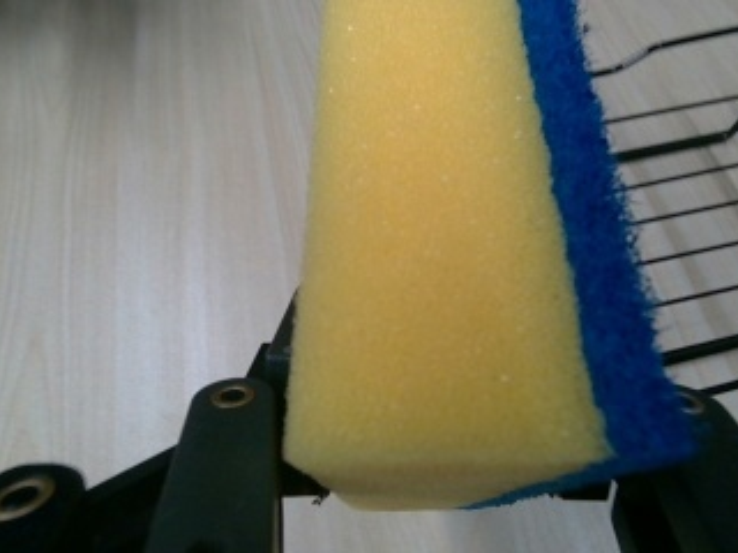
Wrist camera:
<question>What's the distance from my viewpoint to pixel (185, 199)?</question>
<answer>26.1 centimeters</answer>
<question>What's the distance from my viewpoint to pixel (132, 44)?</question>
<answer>31.6 centimeters</answer>
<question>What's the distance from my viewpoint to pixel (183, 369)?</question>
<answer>22.0 centimeters</answer>
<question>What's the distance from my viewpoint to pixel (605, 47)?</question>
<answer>29.3 centimeters</answer>
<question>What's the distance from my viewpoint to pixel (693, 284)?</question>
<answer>22.5 centimeters</answer>
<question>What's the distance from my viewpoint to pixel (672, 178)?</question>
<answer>24.9 centimeters</answer>
